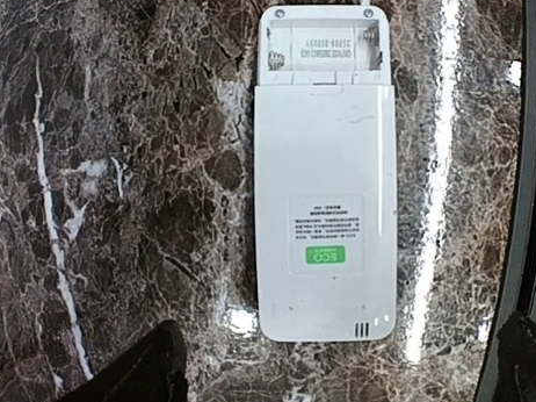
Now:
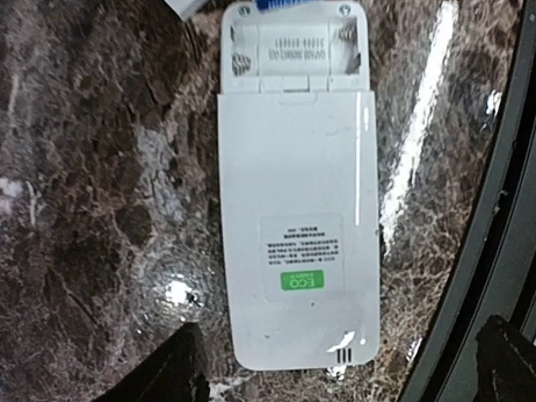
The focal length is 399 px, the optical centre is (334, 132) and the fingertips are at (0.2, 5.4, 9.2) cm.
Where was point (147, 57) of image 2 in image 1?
[213, 21]
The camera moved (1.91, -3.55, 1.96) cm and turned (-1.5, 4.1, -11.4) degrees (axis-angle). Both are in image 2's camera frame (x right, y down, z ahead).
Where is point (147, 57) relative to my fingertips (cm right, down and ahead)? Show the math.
Match in image 1: (213, 21)
Lens distortion: significant, but it mostly cancels in the depth
Without the rotation = (213, 21) rotated by (1.5, -4.1, 11.4) degrees = (207, -18)
Parallax in y = -18 - 57 = -75 px
Pixels from centre = -18 - 132 = -150 px
Depth = (focal length · move down - pixels from centre · move ahead) / parallax = (399 · (-3.55) - (-150) · 1.96) / (-75) = (-1416.45 - (-294)) / (-75) = -1122.45 / (-75) = 15.0 cm
Right of the camera ≈ -7.6 cm
Down from the camera ≈ -3.1 cm
From the fingertips = (right, down, depth) - fingertips = (-7.6, -3.1, 15.0) - (0.2, 5.4, 9.2) = (-7.8, -8.5, 5.8) cm
Between the fingers? no
